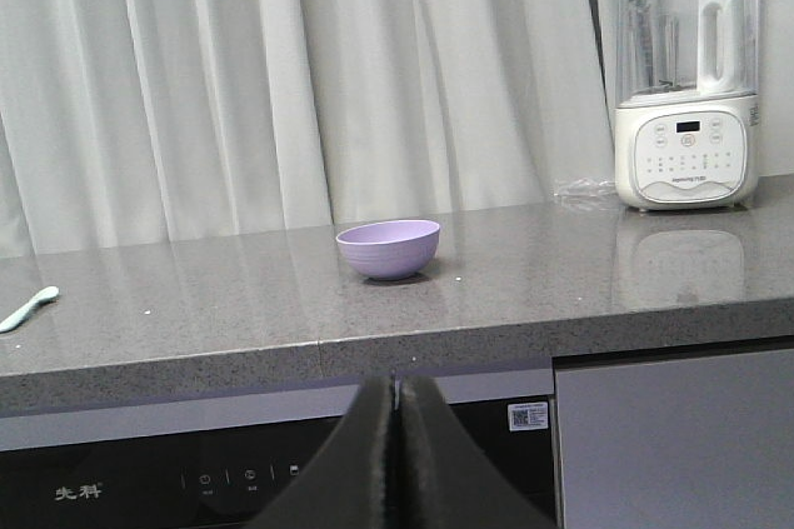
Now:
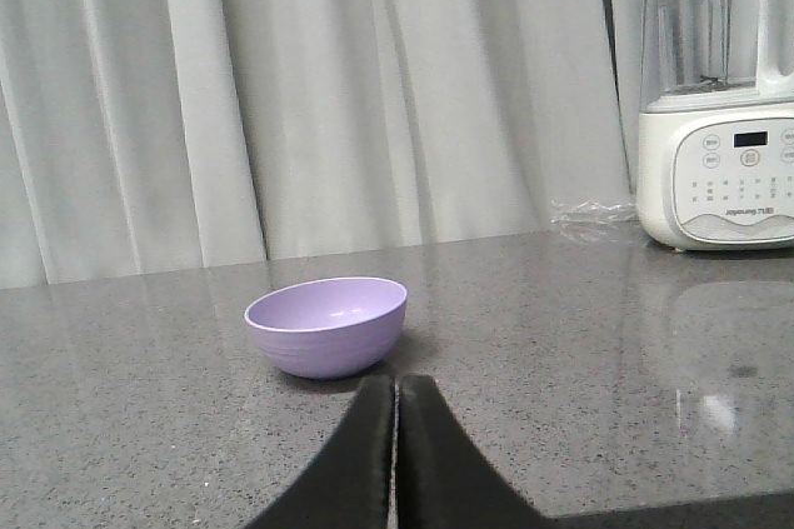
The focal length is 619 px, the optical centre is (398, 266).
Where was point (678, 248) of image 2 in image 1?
[641, 208]
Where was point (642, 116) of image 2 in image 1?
[615, 111]
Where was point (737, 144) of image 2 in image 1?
[678, 130]
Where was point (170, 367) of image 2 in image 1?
[283, 278]
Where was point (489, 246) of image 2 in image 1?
[503, 212]
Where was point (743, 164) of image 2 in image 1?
[683, 145]
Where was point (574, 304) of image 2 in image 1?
[557, 242]
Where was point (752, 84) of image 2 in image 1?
[695, 86]
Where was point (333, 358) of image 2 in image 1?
[394, 261]
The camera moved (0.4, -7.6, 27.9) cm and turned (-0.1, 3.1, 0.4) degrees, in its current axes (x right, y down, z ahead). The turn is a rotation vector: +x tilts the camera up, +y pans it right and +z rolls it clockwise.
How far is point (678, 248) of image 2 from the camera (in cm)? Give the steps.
Match in image 1: (641, 208)
Lens distortion: small
Corrected for the turn = (641, 208) rotated by (0.1, -3.1, -0.4) degrees = (603, 206)
Parallax in x = 603 − 678 = -75 px
Pixels from centre = 603 − 398 = 205 px
Depth = (focal length × move right − pixels from centre × move ahead) / parallax = (619 × 0.4 − 205 × 27.9) / (-75) = (247.6 − 5719.5) / (-75) = -5471.9 / (-75) = 73.0 cm
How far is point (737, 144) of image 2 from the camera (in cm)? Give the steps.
Match in image 1: (678, 130)
Lens distortion: small
Corrected for the turn = (678, 130) rotated by (0.1, -3.1, -0.4) degrees = (638, 130)
Parallax in x = 638 − 737 = -99 px
Pixels from centre = 638 − 398 = 240 px
Depth = (focal length × move right − pixels from centre × move ahead) / parallax = (619 × 0.4 − 240 × 27.9) / (-99) = (247.6 − 6696) / (-99) = -6448.4 / (-99) = 65.1 cm
